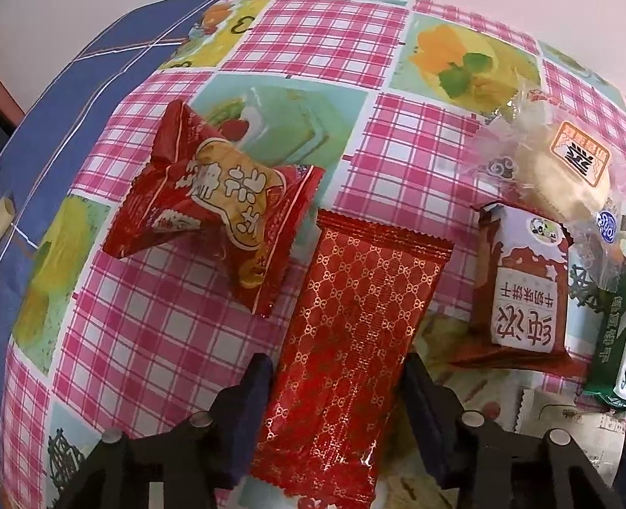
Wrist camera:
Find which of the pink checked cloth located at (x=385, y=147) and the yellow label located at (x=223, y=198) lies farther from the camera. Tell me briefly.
The pink checked cloth is further away.
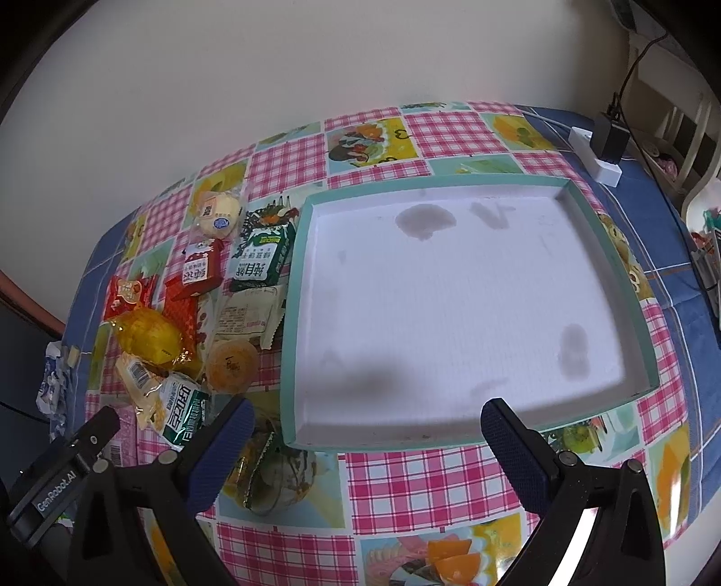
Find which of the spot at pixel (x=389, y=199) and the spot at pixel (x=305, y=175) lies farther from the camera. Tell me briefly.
The spot at pixel (x=305, y=175) is further away.
